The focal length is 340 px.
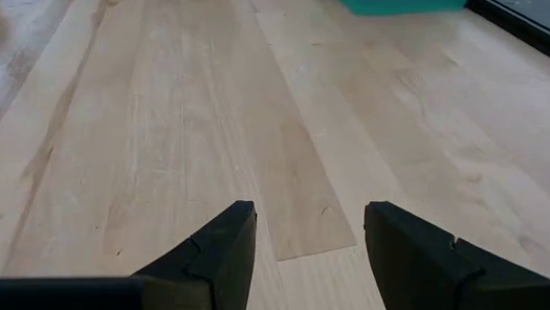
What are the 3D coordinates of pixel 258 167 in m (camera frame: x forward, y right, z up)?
(0.240, -0.012, -0.008)

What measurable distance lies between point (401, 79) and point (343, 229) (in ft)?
0.637

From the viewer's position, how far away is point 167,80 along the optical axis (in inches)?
12.64

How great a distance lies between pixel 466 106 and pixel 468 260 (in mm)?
278

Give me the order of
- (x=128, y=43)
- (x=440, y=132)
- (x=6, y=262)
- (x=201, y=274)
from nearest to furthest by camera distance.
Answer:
(x=201, y=274) → (x=6, y=262) → (x=440, y=132) → (x=128, y=43)

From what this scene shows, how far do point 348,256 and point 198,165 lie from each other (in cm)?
11.7

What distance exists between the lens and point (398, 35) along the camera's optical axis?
40.8 centimetres

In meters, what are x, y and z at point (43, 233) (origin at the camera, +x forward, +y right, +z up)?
(0.197, -0.132, -0.045)

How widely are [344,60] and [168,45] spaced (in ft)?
0.625

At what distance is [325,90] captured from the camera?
31.3cm

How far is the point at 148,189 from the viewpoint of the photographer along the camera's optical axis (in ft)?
0.733

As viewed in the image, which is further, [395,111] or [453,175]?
[395,111]

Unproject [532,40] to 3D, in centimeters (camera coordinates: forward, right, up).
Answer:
(39.6, 30.3, 13.5)

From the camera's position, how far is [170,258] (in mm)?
67

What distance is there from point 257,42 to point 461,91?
0.216 metres

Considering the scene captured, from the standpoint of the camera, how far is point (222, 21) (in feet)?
1.391

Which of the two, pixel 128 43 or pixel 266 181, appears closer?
pixel 266 181

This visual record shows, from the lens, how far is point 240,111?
0.942 feet

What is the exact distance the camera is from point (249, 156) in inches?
9.74

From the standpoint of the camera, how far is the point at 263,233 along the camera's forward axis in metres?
0.201

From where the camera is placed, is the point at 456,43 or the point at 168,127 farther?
the point at 456,43

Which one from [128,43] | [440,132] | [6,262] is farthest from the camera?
[128,43]

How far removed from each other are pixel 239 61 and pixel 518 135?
257 mm
